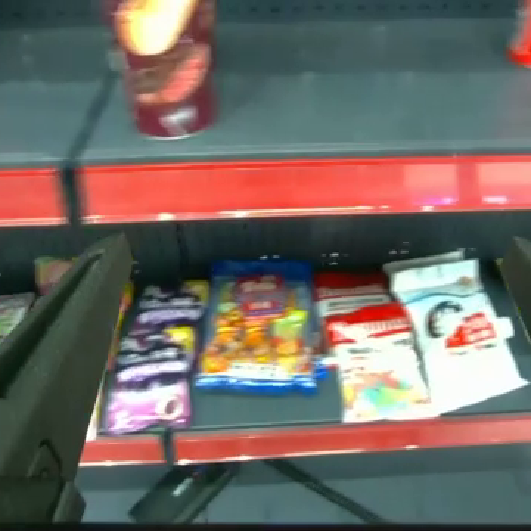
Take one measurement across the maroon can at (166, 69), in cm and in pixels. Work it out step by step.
Real span ~ 5.7 cm
Edges: (126, 69), (211, 69)
Apparent span = 211 - 126 = 85 px
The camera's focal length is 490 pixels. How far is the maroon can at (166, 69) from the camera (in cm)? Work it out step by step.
Distance = focal length * real span / apparent span = 490 * 5.7 / 85 = 32.9 cm
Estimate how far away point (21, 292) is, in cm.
77.3
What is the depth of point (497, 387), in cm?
66.3
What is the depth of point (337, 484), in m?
0.96
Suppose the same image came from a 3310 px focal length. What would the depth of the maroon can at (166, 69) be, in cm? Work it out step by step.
Distance = focal length * real span / apparent span = 3310 * 5.7 / 85 = 222.0 cm
